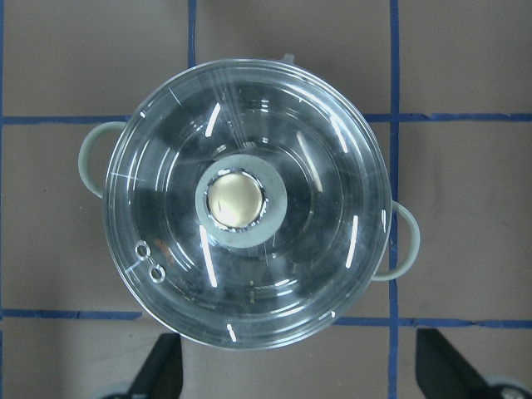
<question>Given the gripper's current pointing direction, how far ahead of the fingertips is the pot at (244, 193)?</question>
<answer>10.6 cm</answer>
<question>Which horizontal and vertical shift centers the end effector on the pot at (244, 193)?</question>
<answer>2.8 cm left and 5.1 cm up</answer>
